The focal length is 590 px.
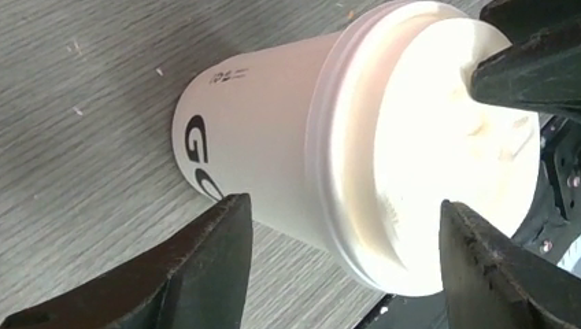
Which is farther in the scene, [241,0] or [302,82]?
[241,0]

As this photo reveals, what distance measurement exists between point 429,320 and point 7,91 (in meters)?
0.269

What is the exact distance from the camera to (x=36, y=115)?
21.5 centimetres

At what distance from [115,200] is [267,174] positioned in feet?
0.274

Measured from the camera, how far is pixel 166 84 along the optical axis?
0.242 metres

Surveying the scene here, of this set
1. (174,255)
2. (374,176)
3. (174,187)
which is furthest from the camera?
(174,187)

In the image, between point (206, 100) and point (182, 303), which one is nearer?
point (182, 303)

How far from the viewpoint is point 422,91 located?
0.159 meters

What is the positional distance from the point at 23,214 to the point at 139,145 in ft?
0.154

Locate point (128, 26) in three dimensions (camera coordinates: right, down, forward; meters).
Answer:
(-0.061, -0.052, 0.229)

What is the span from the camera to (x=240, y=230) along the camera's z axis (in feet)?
0.446

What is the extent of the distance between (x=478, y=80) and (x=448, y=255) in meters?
0.063

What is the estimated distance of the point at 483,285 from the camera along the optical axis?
96mm

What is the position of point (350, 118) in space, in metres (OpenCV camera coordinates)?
(0.016, -0.012, 0.153)

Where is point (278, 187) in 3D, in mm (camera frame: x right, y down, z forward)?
(-3, 6, 176)

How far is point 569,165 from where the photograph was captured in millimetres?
436

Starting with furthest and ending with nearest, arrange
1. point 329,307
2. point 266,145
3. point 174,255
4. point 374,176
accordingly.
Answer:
point 329,307
point 266,145
point 374,176
point 174,255

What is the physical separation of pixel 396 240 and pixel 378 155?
0.078ft

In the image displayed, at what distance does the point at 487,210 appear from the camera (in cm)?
17.7

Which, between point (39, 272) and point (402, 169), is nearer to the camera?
point (402, 169)

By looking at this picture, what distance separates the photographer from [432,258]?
0.165m

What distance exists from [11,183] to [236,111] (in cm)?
8.3

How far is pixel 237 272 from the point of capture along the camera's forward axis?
0.430 feet
